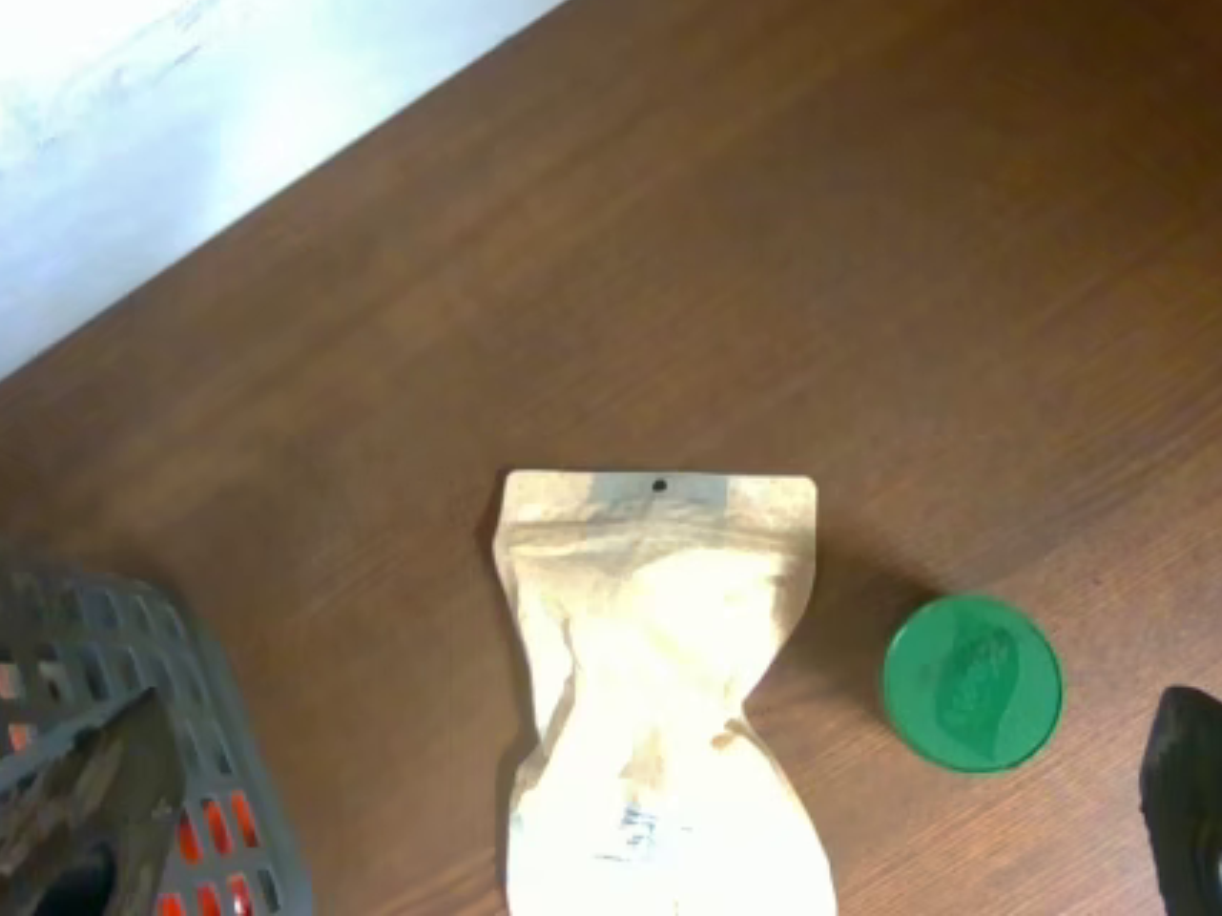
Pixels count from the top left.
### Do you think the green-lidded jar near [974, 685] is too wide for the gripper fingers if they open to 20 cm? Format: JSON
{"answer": false}

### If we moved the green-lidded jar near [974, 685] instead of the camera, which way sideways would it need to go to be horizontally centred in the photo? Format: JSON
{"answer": "left"}

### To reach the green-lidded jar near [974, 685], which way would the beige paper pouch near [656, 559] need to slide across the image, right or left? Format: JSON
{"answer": "right"}

